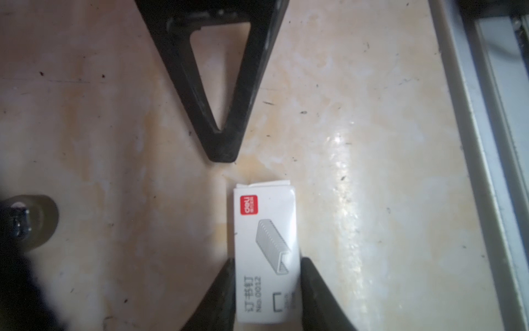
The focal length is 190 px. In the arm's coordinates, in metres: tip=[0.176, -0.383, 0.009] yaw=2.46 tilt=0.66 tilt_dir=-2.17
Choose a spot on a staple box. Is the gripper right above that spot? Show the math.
Staple box: pixel (265, 229)
Going straight down, the gripper lands at: (267, 271)
Error right in the image ≈ 0.000 m
Error up in the image ≈ 0.021 m
Image right, in the arm's axes = (cos(yaw), sin(yaw)) = (cos(2.46), sin(2.46)) = (-0.777, 0.630)
Image up, in the arm's axes = (-sin(yaw), cos(yaw)) = (-0.630, -0.777)
Move = error right × image right + error up × image up = 0.000 × (-0.777, 0.630) + 0.021 × (-0.630, -0.777) = (-0.013, -0.016) m
Goal = tip + move = (0.176, -0.383) + (-0.013, -0.016) = (0.163, -0.399) m
Length of the move = √((-0.013)² + (-0.016)²) = 0.021 m
Lined up (within 0.02 m)? 0.021 ≥ 0.02, so no
